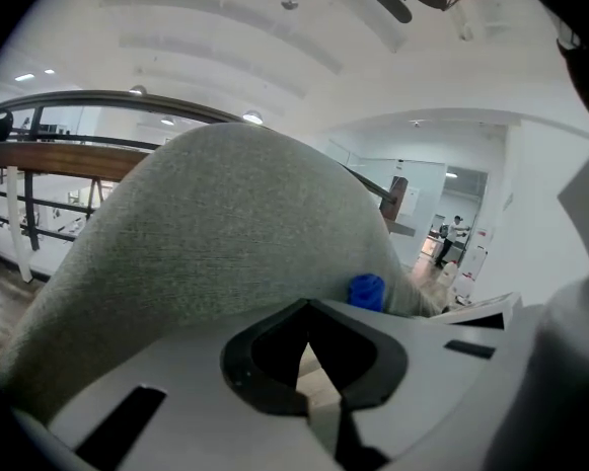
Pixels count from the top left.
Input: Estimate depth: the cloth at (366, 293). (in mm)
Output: 172 millimeters
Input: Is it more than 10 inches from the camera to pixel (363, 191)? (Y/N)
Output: N
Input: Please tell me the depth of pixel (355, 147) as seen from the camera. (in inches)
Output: 153.6 inches
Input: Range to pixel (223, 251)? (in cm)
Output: 11.2 centimeters
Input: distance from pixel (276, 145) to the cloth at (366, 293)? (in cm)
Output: 19.5 centimeters
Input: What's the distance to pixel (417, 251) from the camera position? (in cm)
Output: 271.4 centimeters
